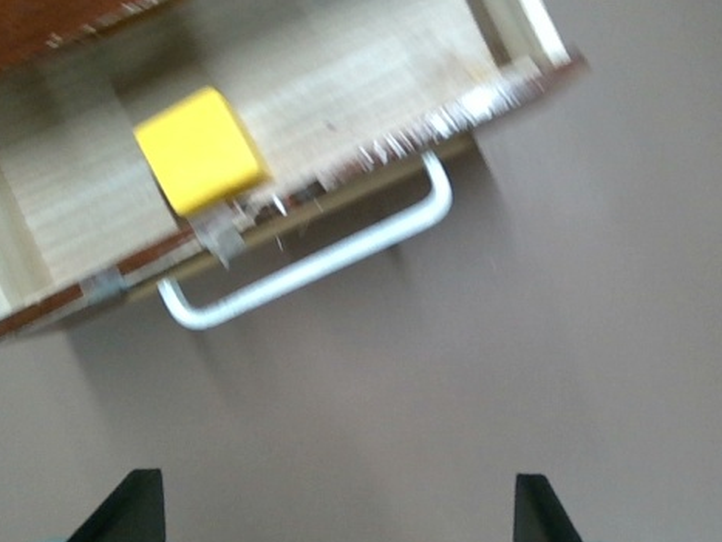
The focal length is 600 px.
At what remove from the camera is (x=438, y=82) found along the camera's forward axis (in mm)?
350

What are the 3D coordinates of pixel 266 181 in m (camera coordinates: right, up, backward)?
(-0.050, 0.048, -0.322)

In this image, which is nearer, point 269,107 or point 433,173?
point 433,173

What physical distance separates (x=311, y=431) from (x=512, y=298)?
189 millimetres

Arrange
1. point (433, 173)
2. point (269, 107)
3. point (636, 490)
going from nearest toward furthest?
point (433, 173) → point (269, 107) → point (636, 490)

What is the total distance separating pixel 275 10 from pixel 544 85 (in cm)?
16.9

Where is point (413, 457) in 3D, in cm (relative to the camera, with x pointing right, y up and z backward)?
(4.1, -14.7, -46.7)

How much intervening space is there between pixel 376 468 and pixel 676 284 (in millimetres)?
278

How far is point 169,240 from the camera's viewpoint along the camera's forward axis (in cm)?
28.3

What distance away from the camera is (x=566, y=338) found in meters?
0.465

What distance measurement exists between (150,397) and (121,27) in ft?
0.973

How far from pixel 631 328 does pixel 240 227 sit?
1.074 ft

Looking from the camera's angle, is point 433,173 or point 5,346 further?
point 5,346

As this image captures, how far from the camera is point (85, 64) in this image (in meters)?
0.356

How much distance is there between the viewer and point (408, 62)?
0.351m

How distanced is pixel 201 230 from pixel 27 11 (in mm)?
123

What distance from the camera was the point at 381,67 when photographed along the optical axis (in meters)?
0.352

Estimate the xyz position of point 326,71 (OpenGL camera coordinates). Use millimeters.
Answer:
(-20, 117, -353)

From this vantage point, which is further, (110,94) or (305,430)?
(305,430)

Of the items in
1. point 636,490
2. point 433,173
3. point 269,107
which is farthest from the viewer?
point 636,490

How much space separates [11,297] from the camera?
0.315 metres

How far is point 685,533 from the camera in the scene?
0.455 m

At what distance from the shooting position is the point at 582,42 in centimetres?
47.4
